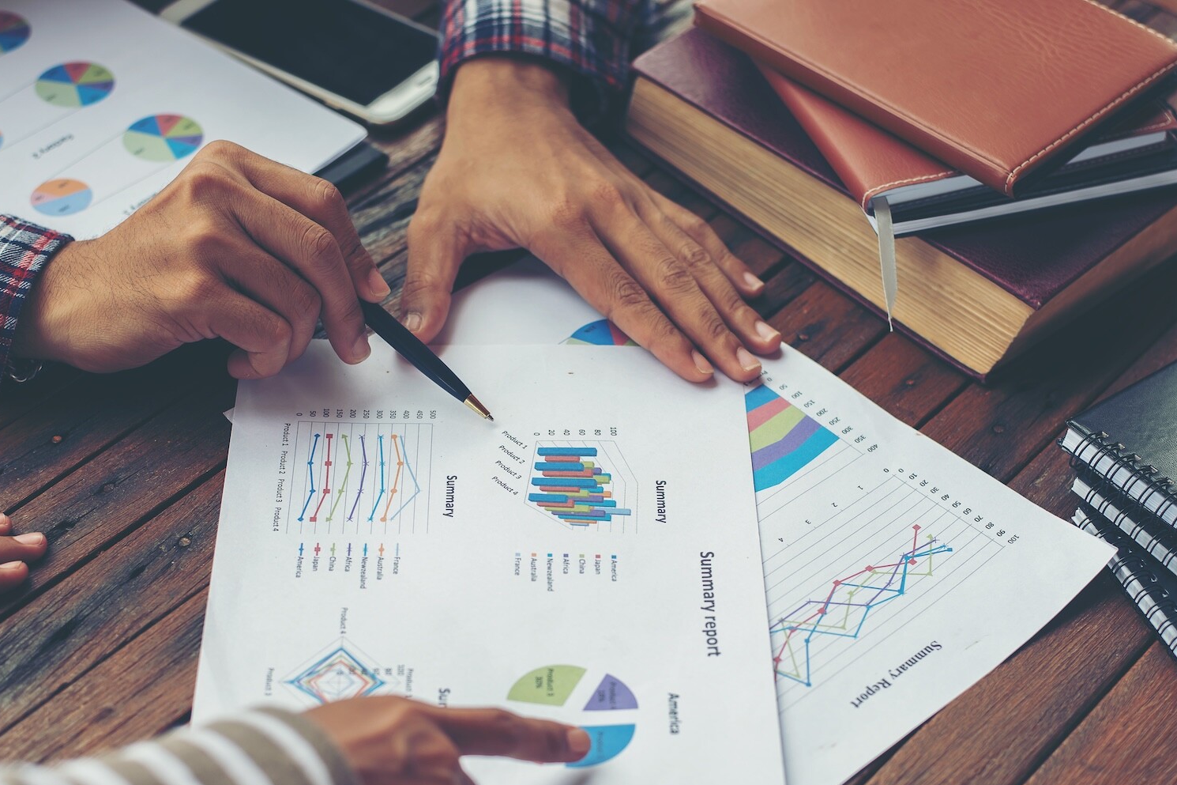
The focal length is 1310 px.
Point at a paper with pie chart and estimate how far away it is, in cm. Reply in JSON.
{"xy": [850, 542], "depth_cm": 52.3}
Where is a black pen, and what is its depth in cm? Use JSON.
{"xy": [419, 356], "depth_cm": 55.9}
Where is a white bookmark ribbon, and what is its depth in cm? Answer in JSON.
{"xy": [886, 255], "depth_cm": 55.5}
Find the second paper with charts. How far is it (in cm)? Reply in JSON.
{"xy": [527, 611], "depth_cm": 50.0}
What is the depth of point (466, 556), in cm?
51.5
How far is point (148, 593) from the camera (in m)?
0.509
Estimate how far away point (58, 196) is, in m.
0.619
